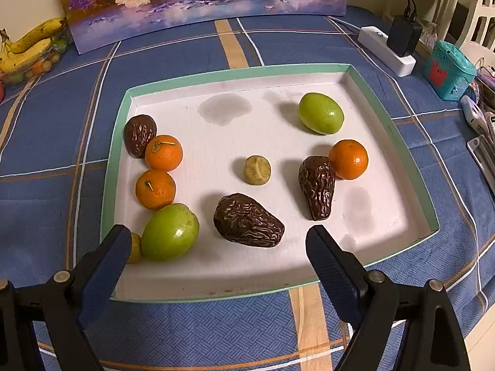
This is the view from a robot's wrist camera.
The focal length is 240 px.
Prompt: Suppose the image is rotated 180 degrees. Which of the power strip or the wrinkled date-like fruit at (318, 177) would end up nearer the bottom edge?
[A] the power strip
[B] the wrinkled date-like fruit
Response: [A] the power strip

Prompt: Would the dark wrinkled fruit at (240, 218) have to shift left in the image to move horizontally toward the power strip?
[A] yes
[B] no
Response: [B] no

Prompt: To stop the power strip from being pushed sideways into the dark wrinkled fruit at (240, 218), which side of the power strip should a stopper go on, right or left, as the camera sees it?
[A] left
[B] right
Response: [A] left

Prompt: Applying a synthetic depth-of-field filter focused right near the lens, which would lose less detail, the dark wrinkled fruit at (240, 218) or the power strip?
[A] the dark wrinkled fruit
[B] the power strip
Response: [A] the dark wrinkled fruit

